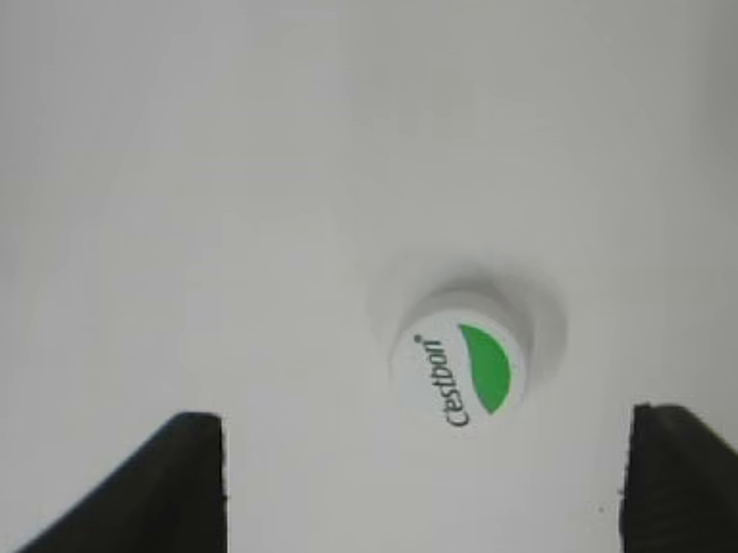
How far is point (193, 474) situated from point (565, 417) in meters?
0.12

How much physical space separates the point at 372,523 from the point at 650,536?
124mm

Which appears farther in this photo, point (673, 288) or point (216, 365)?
point (216, 365)

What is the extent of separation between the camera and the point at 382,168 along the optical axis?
7.97 inches

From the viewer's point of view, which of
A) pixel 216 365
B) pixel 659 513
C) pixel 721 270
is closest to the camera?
pixel 659 513

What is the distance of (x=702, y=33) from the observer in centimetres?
18.4

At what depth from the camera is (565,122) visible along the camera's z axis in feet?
0.63

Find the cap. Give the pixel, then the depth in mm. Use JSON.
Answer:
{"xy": [459, 367], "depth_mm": 202}

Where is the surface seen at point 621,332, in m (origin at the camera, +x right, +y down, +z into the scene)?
(0.055, 0.012, 0.202)

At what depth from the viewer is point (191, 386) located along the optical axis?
22.4 cm

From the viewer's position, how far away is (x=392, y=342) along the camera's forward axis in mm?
209

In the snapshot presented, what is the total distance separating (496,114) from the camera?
195mm

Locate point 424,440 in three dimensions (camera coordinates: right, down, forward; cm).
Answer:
(1.3, 3.8, 21.6)

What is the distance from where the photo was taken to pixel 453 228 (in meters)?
0.20

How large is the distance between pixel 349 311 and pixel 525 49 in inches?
2.68

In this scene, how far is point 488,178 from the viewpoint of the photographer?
0.20 metres

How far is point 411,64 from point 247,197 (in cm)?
4.6

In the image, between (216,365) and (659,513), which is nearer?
(659,513)
